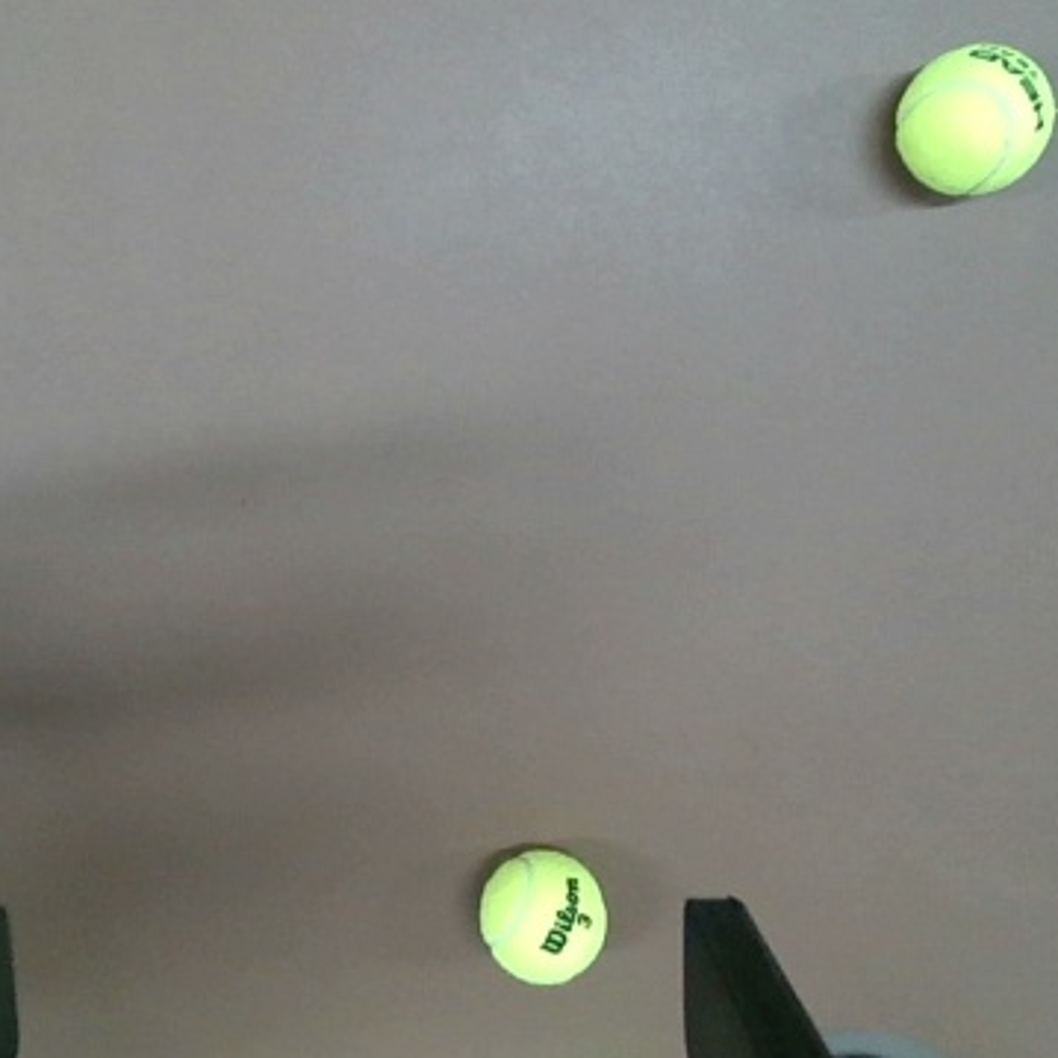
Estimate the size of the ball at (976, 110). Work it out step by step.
Physical size ~ 6.4 cm
Edge pixels: (976, 45), (976, 193)
Size in the image = 193 - 45 = 148 px
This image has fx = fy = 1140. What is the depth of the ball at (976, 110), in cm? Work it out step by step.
Depth = focal length * physical size / size in the image = 1140 * 6.4 / 148 = 49.3 cm
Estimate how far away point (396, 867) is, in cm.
65.3
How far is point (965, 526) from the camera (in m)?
0.599
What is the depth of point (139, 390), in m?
0.600
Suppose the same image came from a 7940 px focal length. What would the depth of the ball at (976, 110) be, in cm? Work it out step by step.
Depth = focal length * physical size / size in the image = 7940 * 6.4 / 148 = 343.4 cm
